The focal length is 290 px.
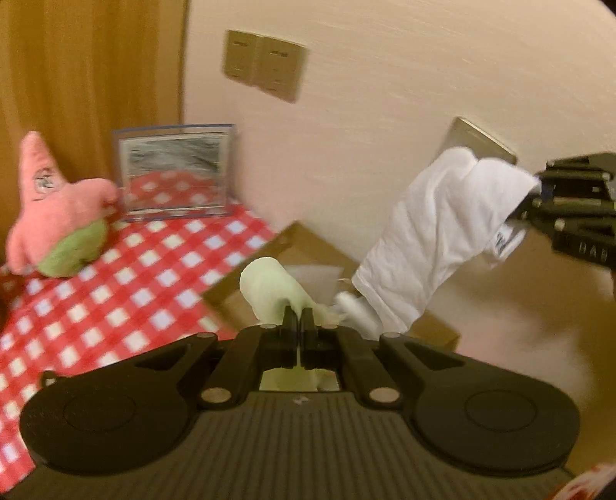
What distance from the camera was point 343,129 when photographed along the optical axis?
1.185 ft

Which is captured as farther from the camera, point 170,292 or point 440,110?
point 170,292

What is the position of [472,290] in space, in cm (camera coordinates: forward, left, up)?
(34.9, -24.4, -6.6)

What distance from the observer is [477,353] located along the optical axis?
0.39 meters

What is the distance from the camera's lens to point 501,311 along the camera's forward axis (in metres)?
0.33

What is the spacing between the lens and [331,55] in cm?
30.9

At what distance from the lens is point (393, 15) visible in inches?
9.16

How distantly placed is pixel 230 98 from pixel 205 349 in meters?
0.48

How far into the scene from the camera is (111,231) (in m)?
0.46

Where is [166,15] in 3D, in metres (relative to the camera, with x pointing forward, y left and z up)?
(0.363, 0.248, 0.424)

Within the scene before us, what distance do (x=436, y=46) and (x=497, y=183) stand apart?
0.19 m

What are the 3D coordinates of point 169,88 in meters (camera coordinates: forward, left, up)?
(0.491, 0.271, 0.324)

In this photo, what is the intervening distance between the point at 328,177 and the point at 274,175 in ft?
0.37

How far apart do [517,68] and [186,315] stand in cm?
52.1

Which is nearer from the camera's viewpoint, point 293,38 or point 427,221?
point 427,221

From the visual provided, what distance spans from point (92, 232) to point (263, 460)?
47.2cm

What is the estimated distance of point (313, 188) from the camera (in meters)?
0.45

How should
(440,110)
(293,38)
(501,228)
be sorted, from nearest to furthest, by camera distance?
(501,228), (440,110), (293,38)

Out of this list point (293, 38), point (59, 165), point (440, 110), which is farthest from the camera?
point (59, 165)

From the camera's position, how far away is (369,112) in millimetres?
324

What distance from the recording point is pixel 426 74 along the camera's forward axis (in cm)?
25.4

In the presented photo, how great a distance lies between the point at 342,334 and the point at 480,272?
1.059 feet

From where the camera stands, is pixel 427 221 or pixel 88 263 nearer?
pixel 427 221
